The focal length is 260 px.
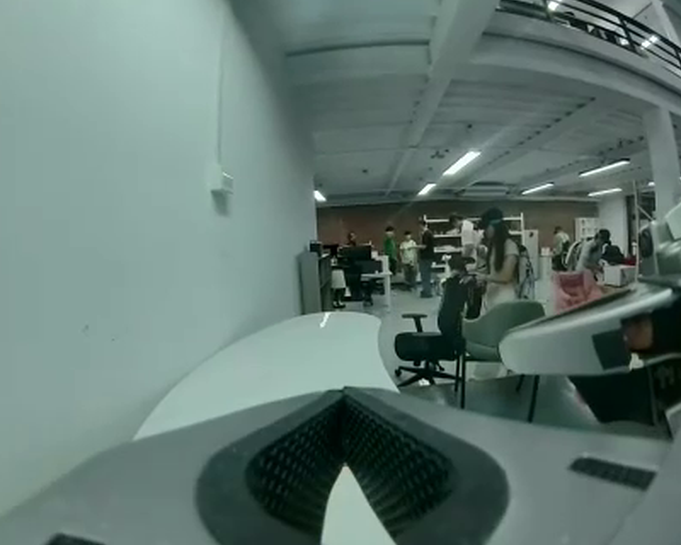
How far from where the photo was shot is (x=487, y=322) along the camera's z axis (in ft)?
4.016

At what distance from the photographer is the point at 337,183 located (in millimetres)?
4273

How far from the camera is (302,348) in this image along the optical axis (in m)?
0.849

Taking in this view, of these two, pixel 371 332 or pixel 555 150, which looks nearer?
pixel 371 332

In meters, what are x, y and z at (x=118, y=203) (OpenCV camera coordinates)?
(-0.465, -0.140, 0.429)

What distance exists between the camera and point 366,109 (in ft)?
8.442

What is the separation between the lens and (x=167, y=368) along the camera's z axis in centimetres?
56.3

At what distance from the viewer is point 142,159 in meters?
0.482

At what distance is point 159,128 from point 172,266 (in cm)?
36.4

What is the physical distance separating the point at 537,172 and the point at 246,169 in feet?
17.925

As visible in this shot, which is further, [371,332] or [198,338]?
[371,332]

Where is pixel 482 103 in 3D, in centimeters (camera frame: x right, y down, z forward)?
(162.4, -192.0, 237.4)

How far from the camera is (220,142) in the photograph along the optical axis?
0.825 metres

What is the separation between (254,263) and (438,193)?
425.6 cm

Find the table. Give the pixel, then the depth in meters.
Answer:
(281, 346), 0.865 meters

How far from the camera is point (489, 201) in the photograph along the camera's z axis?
171.44 inches

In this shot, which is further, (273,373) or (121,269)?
(273,373)

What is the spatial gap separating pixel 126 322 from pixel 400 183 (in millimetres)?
4466
